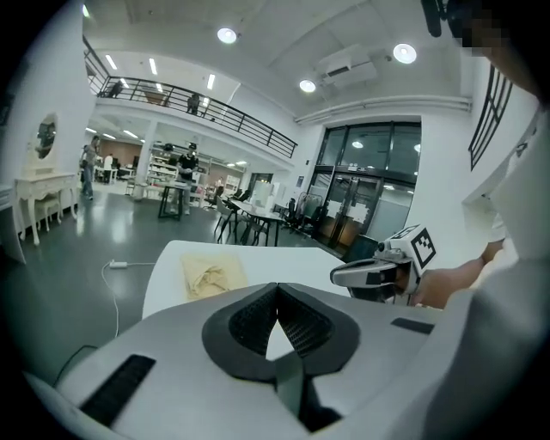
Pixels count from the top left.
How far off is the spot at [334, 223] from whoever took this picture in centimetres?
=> 408
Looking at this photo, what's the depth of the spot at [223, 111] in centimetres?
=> 357
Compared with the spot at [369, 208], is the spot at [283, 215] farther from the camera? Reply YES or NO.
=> YES
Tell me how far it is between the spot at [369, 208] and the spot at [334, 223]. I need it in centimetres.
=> 119
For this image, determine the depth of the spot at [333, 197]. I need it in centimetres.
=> 423
